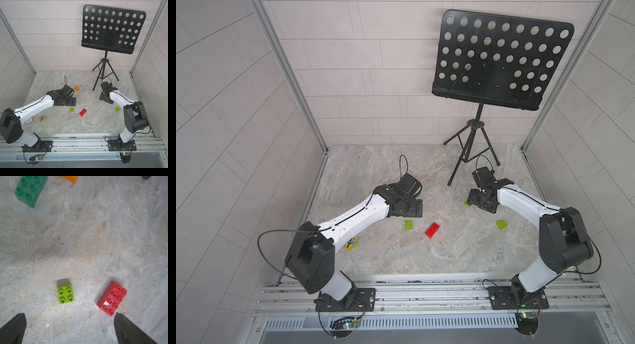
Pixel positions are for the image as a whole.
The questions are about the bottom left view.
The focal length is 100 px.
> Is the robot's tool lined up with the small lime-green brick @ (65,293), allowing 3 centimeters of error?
no
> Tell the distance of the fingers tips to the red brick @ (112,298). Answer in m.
0.138 meters
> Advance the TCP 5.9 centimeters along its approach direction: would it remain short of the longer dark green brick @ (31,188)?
yes
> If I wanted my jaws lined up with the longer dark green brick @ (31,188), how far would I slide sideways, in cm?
6.6 centimeters left
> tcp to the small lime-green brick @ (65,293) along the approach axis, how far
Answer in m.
0.078 meters
